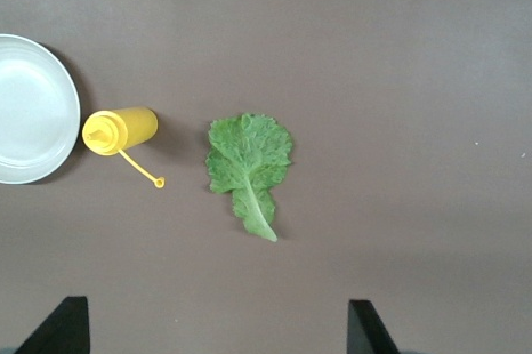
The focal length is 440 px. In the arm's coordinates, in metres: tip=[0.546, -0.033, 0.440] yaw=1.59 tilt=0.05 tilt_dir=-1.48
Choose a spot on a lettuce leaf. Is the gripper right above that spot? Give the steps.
Lettuce leaf: pixel (247, 161)
Spot straight below the gripper: (256, 155)
Gap right in the picture ~ -0.012 m
Gap up in the picture ~ -0.007 m
Picture right, in the arm's axes = (cos(yaw), sin(yaw)) = (cos(1.59), sin(1.59)) = (-0.019, 1.000)
Picture up, in the arm's axes = (-sin(yaw), cos(yaw)) = (-1.000, -0.019)
Move = gap right * picture right + gap up * picture up = -0.012 * (-0.019, 1.000) + (-0.007) * (-1.000, -0.019) = (0.007, -0.012) m
Target = tip + move = (0.546, -0.033) + (0.007, -0.012) = (0.553, -0.045) m
Distance to move = sqrt(0.007**2 + (-0.012)**2) = 0.014 m
Lined up (within 0.02 m)? 0.014 < 0.02, so yes
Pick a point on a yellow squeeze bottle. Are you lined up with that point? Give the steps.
Yellow squeeze bottle: pixel (113, 130)
Spot straight below the gripper: (256, 155)
Gap right in the picture ~ -0.147 m
Gap up in the picture ~ 0.045 m
Picture right, in the arm's axes = (cos(yaw), sin(yaw)) = (cos(1.59), sin(1.59)) = (-0.019, 1.000)
Picture up, in the arm's axes = (-sin(yaw), cos(yaw)) = (-1.000, -0.019)
Move = gap right * picture right + gap up * picture up = -0.147 * (-0.019, 1.000) + 0.045 * (-1.000, -0.019) = (-0.042, -0.148) m
Target = tip + move = (0.546, -0.033) + (-0.042, -0.148) = (0.504, -0.181) m
Distance to move = sqrt((-0.042)**2 + (-0.148)**2) = 0.154 m
Lined up (within 0.02 m)? 0.154 >= 0.02, so no
